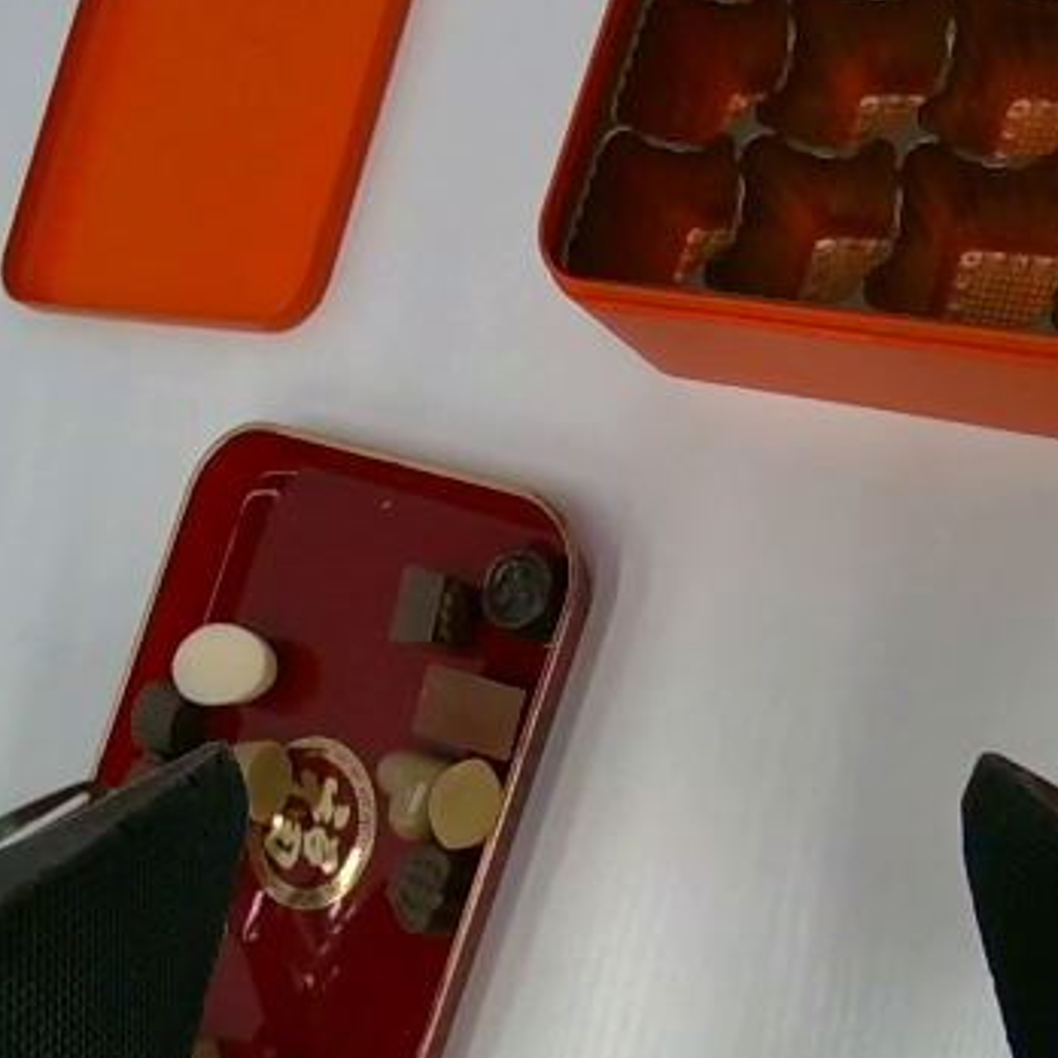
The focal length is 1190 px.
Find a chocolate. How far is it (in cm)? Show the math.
Location: (466, 712)
Edge pixels: (459, 749), (477, 676)
Span in pixels = √((477 − 459)² + (749 − 676)²) = 75 px
Actual span ≈ 2.2 cm
Depth = focal length × actual span ÷ span in pixels = 1190 × 2.2 ÷ 75 = 34.9 cm
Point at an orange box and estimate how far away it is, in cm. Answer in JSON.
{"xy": [983, 369], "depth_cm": 26.1}
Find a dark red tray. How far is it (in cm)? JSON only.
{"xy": [299, 521], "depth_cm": 41.0}
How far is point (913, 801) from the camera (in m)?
0.295
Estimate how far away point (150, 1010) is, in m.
0.121
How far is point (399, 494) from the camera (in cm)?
39.0
